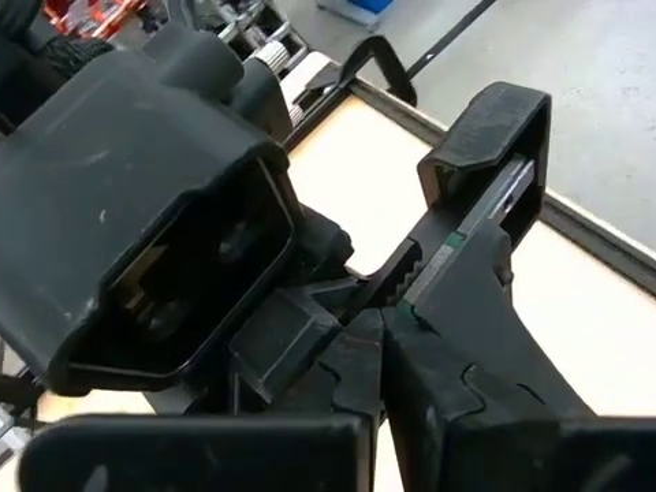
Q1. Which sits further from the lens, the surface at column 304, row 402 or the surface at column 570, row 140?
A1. The surface at column 570, row 140

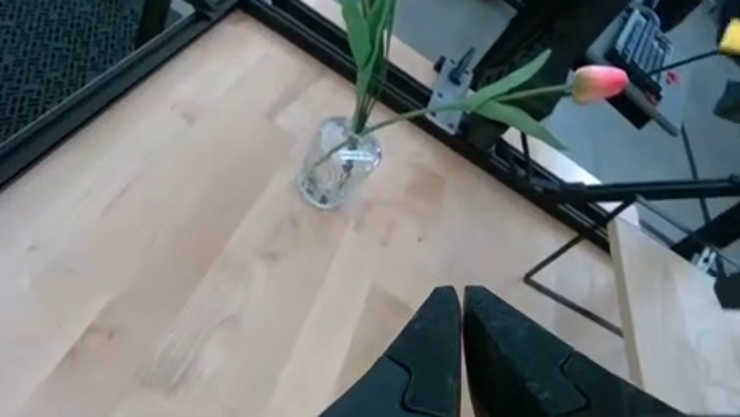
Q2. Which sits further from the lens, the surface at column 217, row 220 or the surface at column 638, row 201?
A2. The surface at column 638, row 201

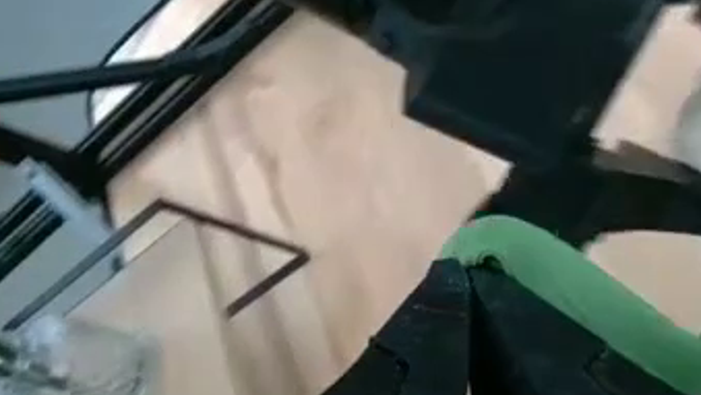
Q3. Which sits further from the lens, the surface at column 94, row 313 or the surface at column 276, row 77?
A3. The surface at column 276, row 77

